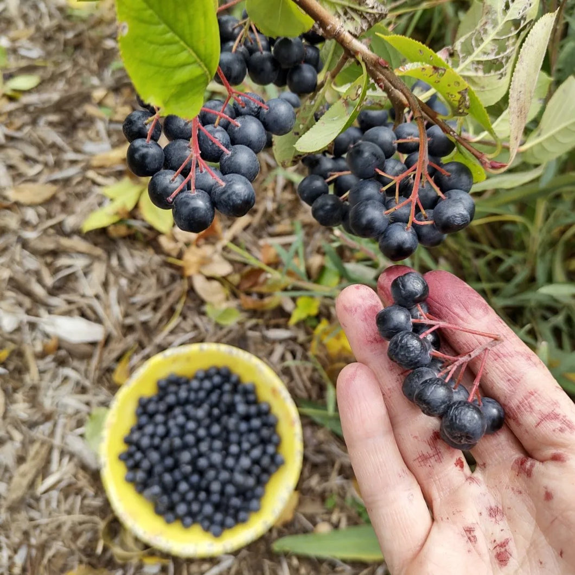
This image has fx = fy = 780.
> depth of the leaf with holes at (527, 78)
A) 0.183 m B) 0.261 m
B)
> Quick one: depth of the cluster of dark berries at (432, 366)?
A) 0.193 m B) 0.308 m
B)
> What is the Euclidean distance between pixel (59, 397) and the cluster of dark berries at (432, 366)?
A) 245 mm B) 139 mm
A)
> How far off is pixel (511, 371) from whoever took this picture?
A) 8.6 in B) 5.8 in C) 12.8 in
C)
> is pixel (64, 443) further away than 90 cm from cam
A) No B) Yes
A)
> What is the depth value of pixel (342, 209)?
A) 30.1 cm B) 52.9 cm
A)
